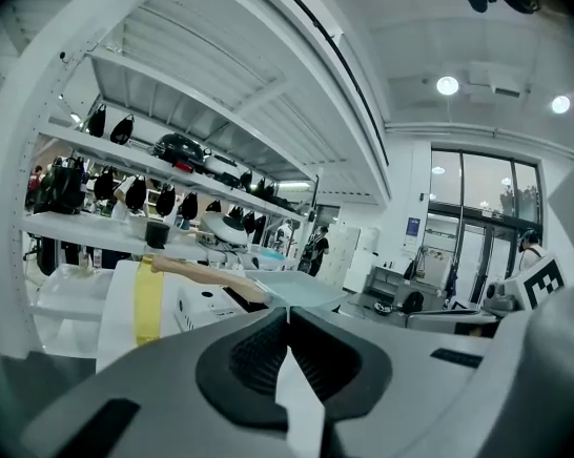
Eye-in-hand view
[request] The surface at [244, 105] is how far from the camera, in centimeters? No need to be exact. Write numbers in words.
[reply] one hundred seventy-nine centimetres
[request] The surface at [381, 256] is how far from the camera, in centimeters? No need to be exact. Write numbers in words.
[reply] three hundred seventy-four centimetres
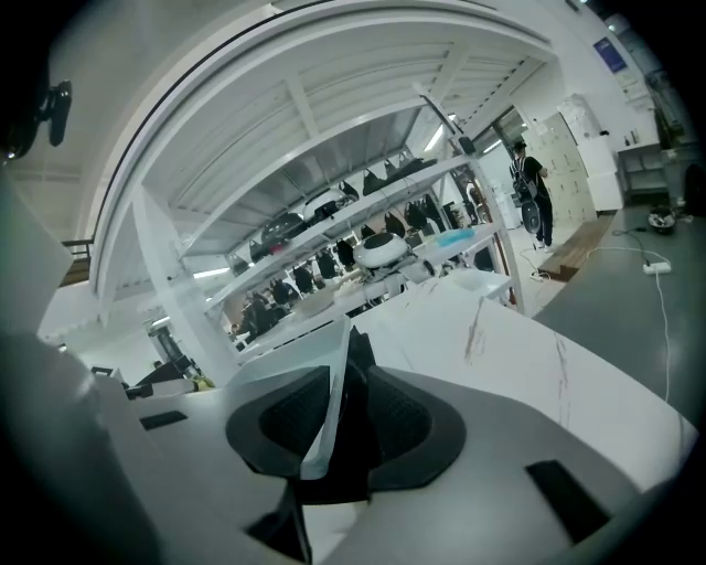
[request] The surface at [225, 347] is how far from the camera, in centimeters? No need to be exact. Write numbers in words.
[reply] one hundred one centimetres
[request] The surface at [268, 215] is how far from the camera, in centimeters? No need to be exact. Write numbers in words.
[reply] one hundred twenty-eight centimetres
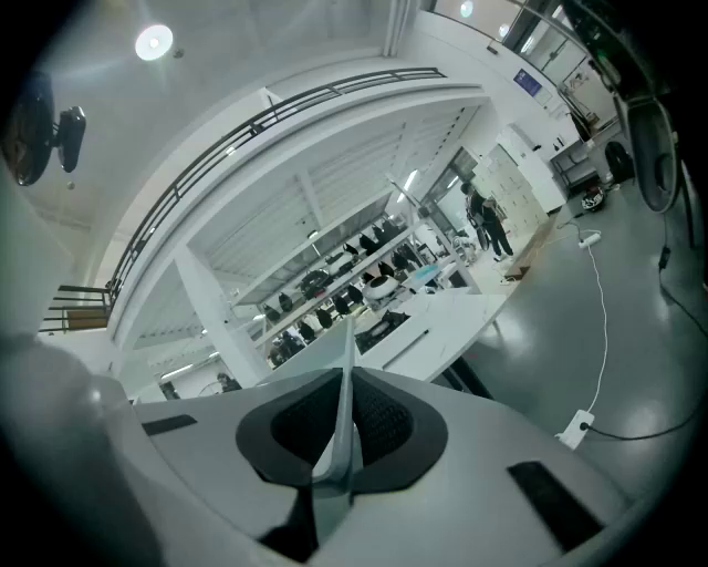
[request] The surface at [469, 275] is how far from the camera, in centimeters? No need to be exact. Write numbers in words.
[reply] one hundred thirty-nine centimetres
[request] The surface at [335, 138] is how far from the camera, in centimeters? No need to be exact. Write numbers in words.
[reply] one hundred forty-three centimetres
